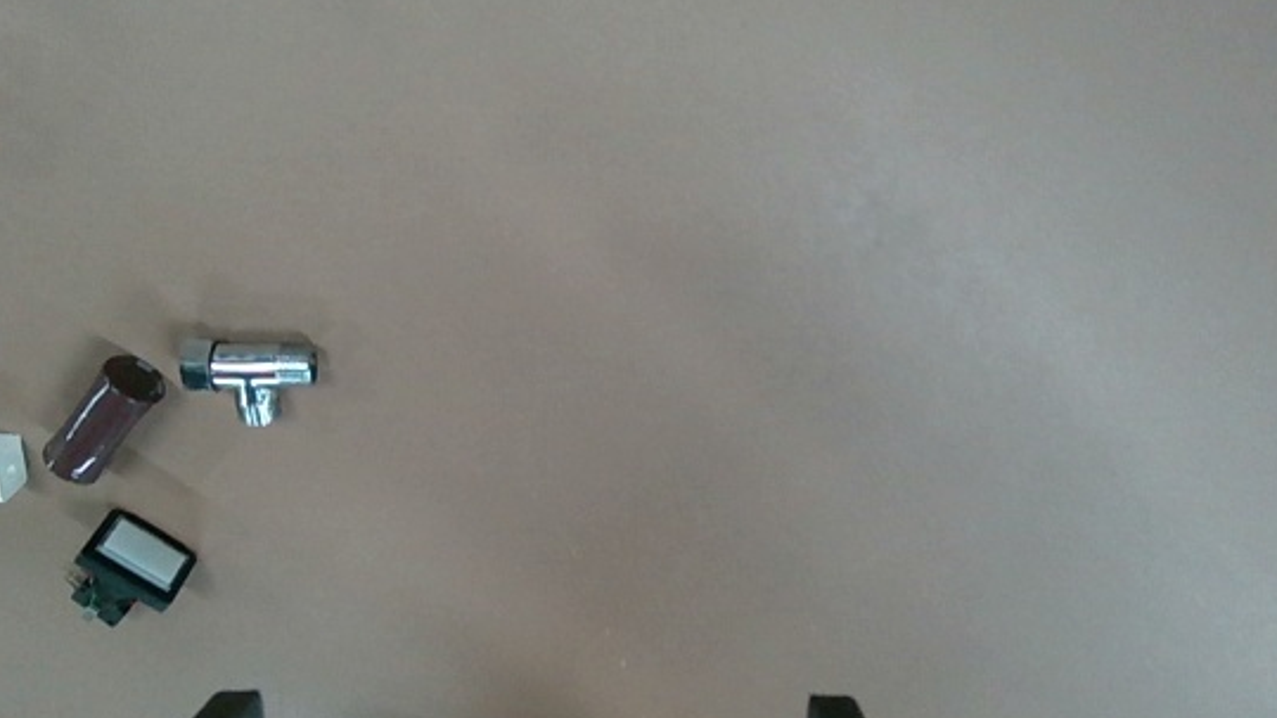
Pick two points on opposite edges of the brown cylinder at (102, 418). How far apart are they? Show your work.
True size ≈ 6.6 cm
Endpoints: (58, 474), (147, 363)
Apparent size = √((147 − 58)² + (474 − 363)²) = 142 px
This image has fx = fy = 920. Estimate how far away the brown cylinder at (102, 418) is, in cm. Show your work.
Distance = focal length × true size / apparent size = 920 × 6.6 / 142 = 42.8 cm
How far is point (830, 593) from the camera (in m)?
0.508
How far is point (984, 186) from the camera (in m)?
0.402
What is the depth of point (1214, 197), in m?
0.407
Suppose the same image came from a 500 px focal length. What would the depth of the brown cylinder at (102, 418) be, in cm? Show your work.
Distance = focal length × true size / apparent size = 500 × 6.6 / 142 = 23.2 cm
